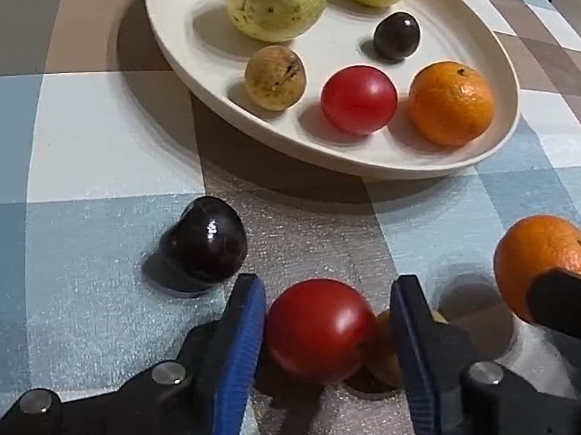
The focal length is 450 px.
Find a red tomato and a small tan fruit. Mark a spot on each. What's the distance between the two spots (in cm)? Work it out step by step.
Red tomato: pixel (321, 322), depth ≈ 11.7 cm
Small tan fruit: pixel (276, 77), depth ≈ 17.0 cm
Gap in the image plane ≈ 7.9 cm
Depth gap = 17.0 − 11.7 = 5.3 cm
Distance = √(gap in the image plane² + depth gap²) = √(7.9² + 5.3²) = 9.5 cm
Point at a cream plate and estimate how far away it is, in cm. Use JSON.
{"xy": [203, 48], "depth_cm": 19.8}
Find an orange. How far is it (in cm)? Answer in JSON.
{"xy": [536, 246], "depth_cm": 13.7}
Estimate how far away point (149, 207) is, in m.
0.148
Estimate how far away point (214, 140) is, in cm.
17.4
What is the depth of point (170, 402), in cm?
7.2
